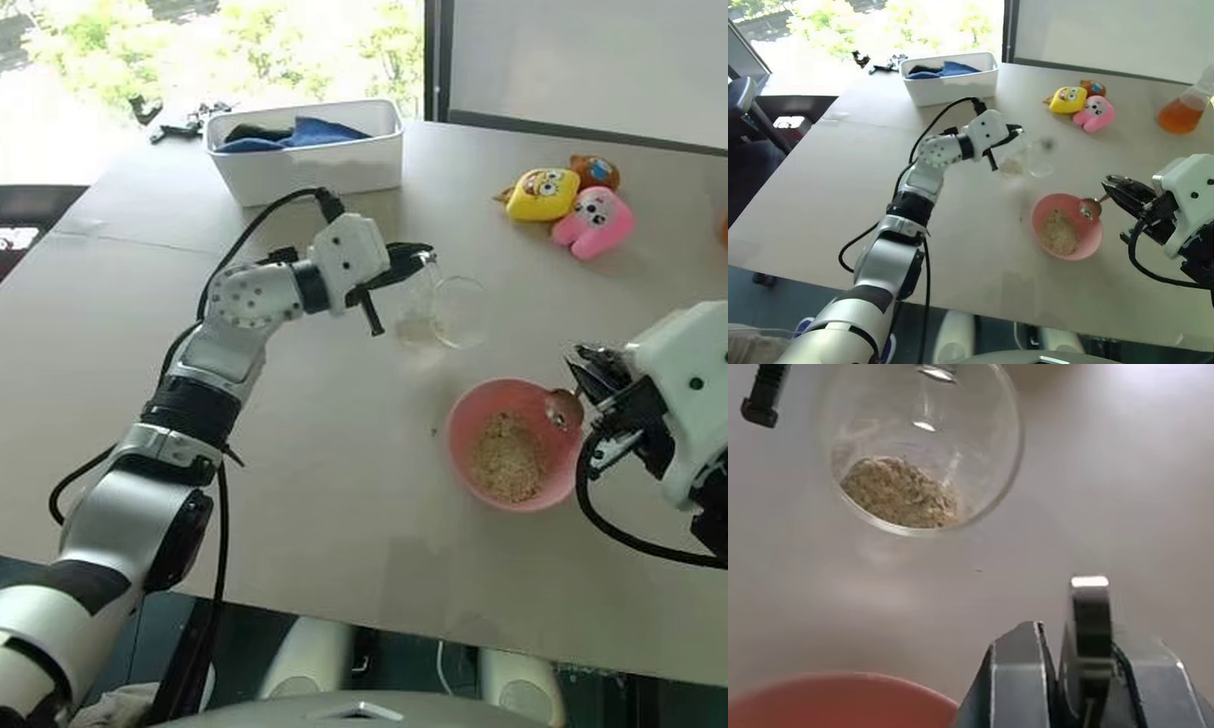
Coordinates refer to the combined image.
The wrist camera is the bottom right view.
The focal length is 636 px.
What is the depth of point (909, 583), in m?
0.313
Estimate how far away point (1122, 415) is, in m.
0.483
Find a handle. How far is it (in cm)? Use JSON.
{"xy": [1088, 601], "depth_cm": 7.5}
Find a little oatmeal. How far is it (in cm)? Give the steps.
Position in the image: (898, 492)
Endpoints: (851, 467), (952, 523)
Apparent span = sqrt((952 - 851)^2 + (523 - 467)^2) = 115 px
Actual span: about 5.8 cm
Depth = focal length * actual span / apparent span = 636 * 5.8 / 115 = 32.1 cm
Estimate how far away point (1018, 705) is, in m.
0.072
